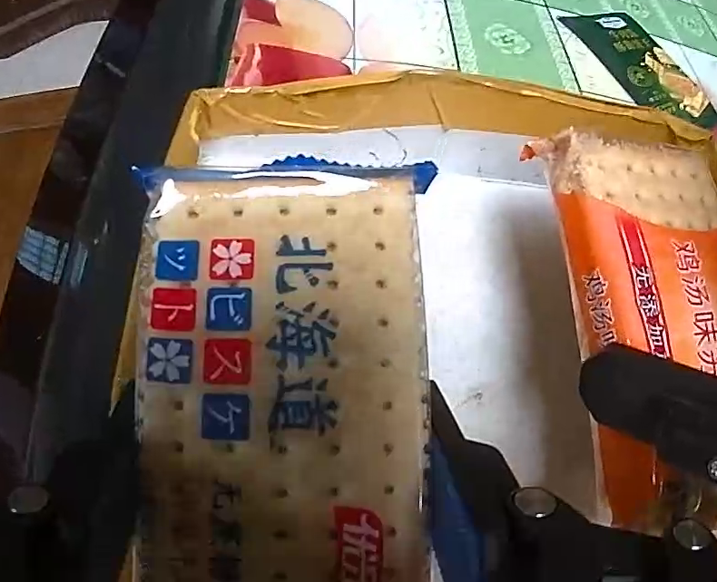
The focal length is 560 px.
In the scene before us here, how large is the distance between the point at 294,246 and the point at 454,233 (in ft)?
0.262

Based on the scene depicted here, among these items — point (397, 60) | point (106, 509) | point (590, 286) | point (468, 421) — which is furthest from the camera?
point (397, 60)

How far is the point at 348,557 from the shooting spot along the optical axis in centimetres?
8.7

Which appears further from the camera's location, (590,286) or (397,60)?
(397,60)

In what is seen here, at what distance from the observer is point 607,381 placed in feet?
0.335

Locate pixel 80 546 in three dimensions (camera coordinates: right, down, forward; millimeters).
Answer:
(-38, 37, 67)

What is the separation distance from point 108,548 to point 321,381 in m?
0.046

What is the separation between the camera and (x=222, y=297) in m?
0.100

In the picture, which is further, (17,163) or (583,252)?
(17,163)

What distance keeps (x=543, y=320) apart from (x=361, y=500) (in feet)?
0.321

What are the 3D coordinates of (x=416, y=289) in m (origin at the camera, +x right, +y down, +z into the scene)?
(0.011, 0.000, 0.105)

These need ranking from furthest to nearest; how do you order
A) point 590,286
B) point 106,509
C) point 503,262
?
point 503,262
point 590,286
point 106,509

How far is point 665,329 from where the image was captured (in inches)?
4.43

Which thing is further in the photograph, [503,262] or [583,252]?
[503,262]

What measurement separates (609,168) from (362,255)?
0.070 m

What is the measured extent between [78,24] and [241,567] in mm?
1499

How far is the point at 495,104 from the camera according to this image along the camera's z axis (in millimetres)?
159

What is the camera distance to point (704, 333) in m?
0.115

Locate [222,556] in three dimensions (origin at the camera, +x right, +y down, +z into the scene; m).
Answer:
(-0.022, 0.046, 0.086)

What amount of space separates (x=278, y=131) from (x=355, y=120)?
0.078 ft

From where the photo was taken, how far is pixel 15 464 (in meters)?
0.127

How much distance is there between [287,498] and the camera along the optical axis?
0.090 meters

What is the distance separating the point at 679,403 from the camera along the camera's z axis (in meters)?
0.089
